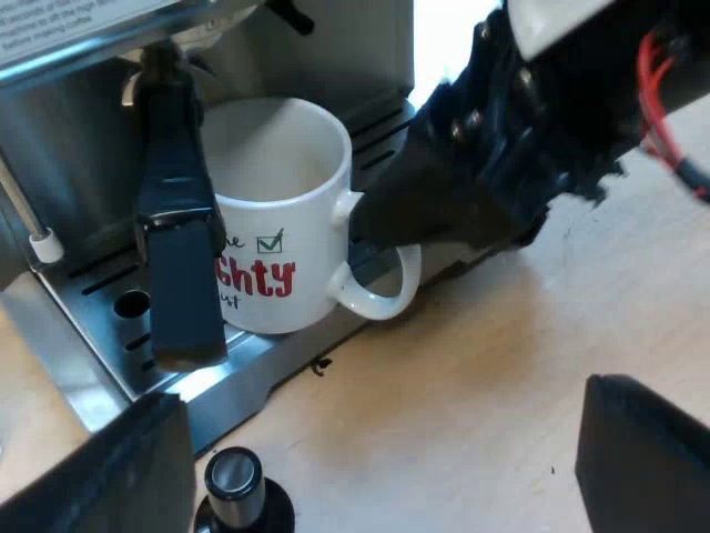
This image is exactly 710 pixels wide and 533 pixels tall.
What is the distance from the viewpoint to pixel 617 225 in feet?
1.656

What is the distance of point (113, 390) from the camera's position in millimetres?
331

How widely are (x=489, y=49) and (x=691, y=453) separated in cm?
15.8

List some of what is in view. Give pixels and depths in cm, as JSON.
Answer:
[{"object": "black-knobbed tamper", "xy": [235, 489], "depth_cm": 28.7}, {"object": "white mug", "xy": [279, 211], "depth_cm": 28.5}, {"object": "thin steam wand", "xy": [27, 218], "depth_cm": 32.6}]

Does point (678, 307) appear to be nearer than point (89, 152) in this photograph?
No

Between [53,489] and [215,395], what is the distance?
0.265 meters

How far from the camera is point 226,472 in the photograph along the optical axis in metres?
0.291

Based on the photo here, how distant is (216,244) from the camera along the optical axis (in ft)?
0.706

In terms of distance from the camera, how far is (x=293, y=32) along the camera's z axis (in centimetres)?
40.2

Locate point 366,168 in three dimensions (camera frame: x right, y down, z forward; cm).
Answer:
(0.2, -7.6, 44.5)

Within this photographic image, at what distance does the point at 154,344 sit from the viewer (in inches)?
7.29

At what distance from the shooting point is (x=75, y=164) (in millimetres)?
348

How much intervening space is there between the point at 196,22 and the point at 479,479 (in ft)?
0.881

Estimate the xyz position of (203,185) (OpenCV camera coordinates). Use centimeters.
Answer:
(-5.2, -3.2, 22.0)

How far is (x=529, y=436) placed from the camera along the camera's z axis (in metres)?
0.388

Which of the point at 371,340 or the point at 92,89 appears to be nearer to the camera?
the point at 92,89

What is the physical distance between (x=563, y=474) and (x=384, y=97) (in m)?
0.286

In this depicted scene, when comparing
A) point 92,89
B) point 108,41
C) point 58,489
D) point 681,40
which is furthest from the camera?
point 92,89
